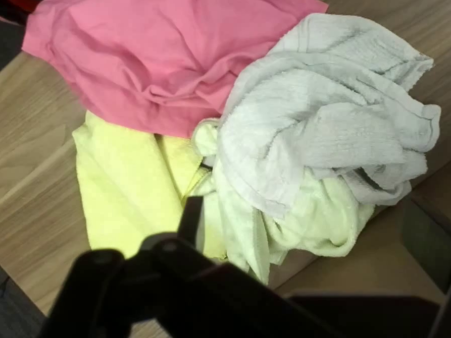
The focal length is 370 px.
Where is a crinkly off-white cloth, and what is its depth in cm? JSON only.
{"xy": [324, 115], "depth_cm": 32.8}
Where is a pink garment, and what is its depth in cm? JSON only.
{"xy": [149, 39], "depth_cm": 36.1}
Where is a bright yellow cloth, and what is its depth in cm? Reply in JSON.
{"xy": [140, 172], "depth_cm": 37.6}
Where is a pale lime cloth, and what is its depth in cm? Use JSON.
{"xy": [319, 228], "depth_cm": 37.1}
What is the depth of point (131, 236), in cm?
42.5
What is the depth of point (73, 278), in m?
0.10
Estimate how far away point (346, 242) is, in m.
0.37
